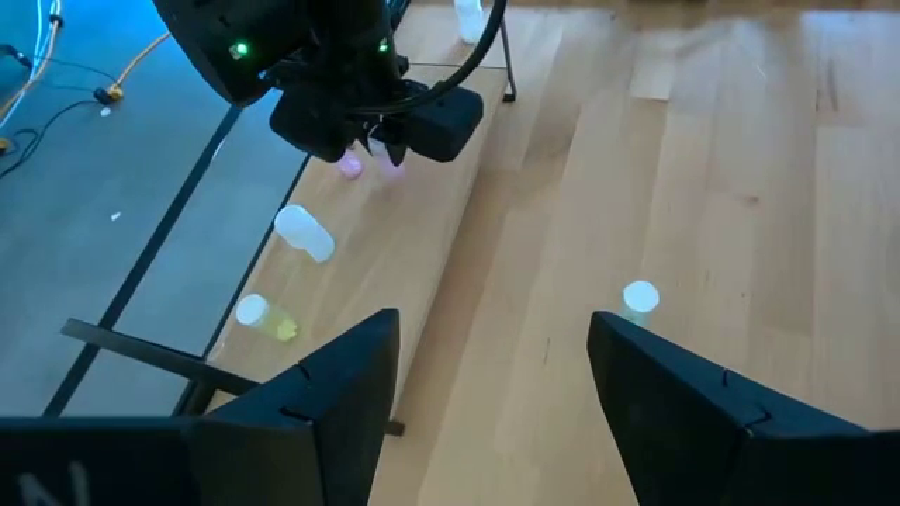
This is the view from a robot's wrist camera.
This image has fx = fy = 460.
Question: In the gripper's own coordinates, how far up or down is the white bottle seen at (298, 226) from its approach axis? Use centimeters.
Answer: down: 6

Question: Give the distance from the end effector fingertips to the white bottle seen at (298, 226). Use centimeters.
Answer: 34

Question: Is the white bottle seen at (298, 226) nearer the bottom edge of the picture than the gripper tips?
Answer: no

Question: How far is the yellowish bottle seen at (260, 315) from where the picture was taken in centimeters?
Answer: 37

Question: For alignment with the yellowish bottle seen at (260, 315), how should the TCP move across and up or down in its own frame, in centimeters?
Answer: left: 17 / down: 12

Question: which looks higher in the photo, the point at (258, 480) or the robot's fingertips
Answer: the robot's fingertips

